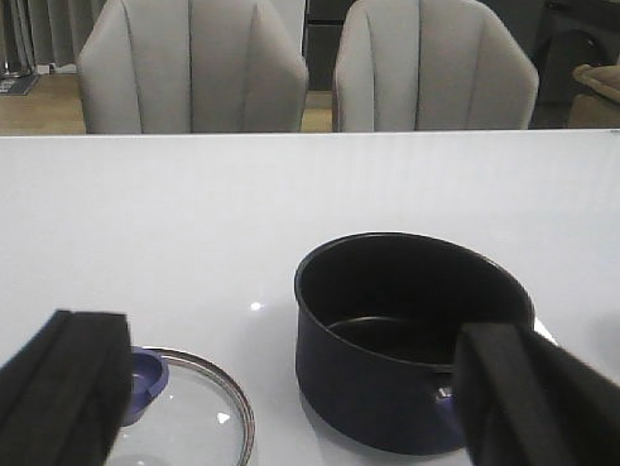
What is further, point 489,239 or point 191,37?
point 191,37

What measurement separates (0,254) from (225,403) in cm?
30.8

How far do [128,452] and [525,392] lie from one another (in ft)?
1.231

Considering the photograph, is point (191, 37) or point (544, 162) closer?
point (544, 162)

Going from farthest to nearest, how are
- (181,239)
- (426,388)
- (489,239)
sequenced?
1. (489,239)
2. (181,239)
3. (426,388)

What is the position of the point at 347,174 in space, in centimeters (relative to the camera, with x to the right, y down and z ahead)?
(5.2, -7.9, 84.4)

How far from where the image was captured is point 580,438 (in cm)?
8.3

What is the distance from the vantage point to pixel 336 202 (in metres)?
0.768

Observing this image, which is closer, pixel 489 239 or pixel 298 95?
pixel 489 239

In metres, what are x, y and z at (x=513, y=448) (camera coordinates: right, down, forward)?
(0.028, 0.030, 0.088)

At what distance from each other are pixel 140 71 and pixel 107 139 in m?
0.471

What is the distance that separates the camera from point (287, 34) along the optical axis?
1.343m

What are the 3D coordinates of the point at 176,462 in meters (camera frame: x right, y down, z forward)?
(-0.088, 0.150, 0.410)

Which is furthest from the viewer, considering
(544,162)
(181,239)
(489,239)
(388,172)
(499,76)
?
(499,76)

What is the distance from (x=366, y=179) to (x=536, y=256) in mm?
248

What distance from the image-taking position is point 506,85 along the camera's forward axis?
1.408m

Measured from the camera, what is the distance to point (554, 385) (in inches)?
3.60

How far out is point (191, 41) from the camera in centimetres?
136.0

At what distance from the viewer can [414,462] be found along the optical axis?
421 millimetres

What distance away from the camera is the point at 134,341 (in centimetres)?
51.2

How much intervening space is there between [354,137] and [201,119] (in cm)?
54.2

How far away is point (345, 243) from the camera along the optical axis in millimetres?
506
